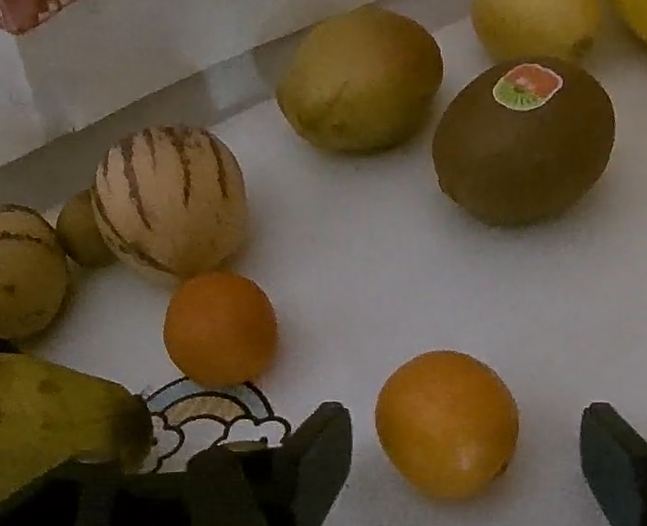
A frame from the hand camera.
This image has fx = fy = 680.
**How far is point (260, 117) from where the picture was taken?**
Around 29.6 cm.

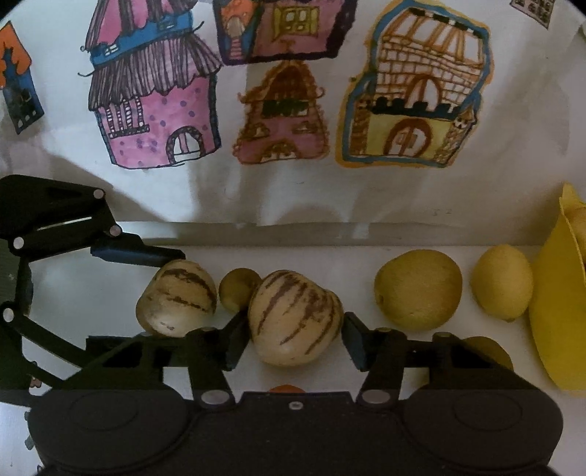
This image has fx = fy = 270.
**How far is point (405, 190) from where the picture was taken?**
Around 16.7 cm.

